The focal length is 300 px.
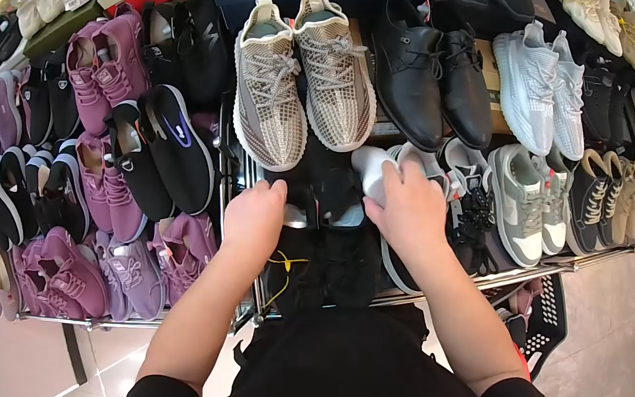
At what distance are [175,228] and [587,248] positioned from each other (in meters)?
0.944

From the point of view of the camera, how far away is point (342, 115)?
42.0cm

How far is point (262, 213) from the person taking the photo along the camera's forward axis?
38.2cm

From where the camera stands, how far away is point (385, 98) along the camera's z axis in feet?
1.521

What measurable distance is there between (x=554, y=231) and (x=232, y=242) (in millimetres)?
646

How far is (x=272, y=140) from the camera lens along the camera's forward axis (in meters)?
0.416

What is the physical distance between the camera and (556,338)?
2.676ft

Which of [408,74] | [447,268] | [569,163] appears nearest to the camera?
[447,268]

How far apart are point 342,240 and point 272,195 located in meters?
0.140

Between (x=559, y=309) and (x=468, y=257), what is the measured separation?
2.812 feet

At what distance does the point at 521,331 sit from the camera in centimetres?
78.7

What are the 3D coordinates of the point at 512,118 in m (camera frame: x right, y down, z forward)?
(0.354, -0.161, 0.453)

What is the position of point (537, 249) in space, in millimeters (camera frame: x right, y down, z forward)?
(469, 94, 506)

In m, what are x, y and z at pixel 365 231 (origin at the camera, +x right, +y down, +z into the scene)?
(0.079, 0.055, 0.487)

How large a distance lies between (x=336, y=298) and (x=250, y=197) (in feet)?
0.771

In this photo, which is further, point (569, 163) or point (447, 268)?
point (569, 163)

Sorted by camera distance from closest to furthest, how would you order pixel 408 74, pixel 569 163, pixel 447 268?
pixel 447 268 < pixel 408 74 < pixel 569 163

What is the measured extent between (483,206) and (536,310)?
0.971m

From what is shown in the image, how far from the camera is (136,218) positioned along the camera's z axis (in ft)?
1.755

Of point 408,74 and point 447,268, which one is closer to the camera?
point 447,268

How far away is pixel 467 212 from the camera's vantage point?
465mm

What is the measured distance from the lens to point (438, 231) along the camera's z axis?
0.356 metres
